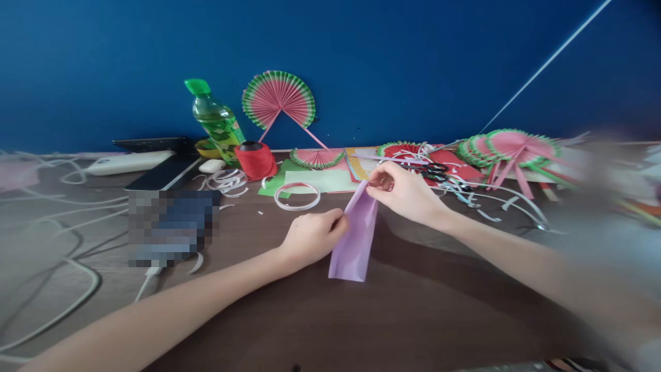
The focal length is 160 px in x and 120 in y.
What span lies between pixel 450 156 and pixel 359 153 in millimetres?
222

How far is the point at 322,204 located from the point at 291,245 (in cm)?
12.9

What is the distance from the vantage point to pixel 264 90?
0.319 metres

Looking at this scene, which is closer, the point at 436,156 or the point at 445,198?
the point at 445,198

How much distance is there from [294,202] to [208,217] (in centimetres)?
16.2

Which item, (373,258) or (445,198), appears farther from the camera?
(445,198)

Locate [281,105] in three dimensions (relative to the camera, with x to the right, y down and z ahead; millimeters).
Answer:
(-90, -225, 341)

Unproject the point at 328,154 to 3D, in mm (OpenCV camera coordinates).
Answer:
(10, -111, 419)

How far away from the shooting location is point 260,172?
0.344 meters

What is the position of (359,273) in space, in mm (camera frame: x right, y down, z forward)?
(40, 128, 186)

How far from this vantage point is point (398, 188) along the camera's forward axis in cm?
20.6

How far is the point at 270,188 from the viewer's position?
33.6 centimetres

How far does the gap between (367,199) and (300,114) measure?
29.1 centimetres

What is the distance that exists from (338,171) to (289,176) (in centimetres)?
11.5

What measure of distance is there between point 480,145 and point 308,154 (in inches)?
16.56

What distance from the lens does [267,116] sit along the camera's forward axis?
14.21 inches

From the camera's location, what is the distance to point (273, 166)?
1.168 ft

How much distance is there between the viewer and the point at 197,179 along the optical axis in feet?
1.196

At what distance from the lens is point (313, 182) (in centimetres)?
35.5

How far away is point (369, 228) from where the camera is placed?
21.2 centimetres

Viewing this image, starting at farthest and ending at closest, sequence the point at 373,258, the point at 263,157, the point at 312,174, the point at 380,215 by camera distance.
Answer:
the point at 312,174
the point at 263,157
the point at 380,215
the point at 373,258

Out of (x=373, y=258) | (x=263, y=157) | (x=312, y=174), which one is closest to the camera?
(x=373, y=258)

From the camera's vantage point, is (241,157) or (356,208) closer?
(356,208)
